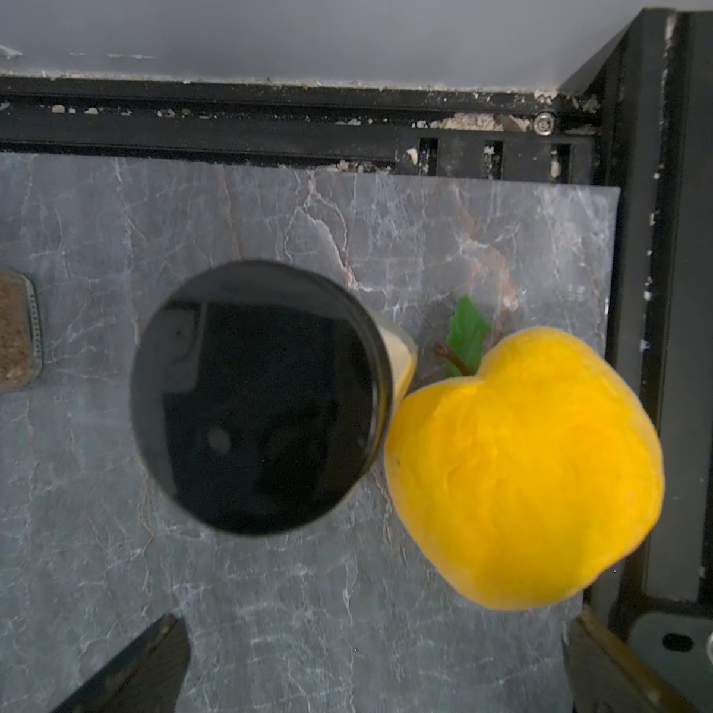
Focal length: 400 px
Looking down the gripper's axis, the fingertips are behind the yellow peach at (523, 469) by 14 mm.
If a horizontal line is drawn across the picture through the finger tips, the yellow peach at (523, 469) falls above it.
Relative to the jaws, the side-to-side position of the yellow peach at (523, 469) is 30 mm to the right.
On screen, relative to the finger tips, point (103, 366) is higher.
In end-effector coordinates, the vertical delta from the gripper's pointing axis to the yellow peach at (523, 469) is 21 mm up.
